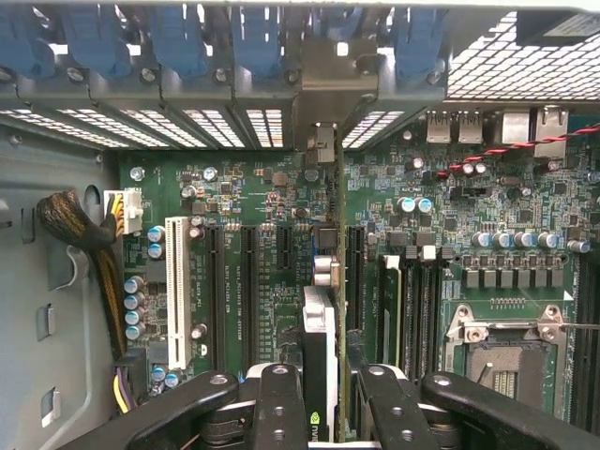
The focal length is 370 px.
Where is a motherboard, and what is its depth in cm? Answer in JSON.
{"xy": [461, 252], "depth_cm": 22.1}
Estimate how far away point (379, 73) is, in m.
0.105
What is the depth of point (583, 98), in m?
0.182
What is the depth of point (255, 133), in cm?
16.1
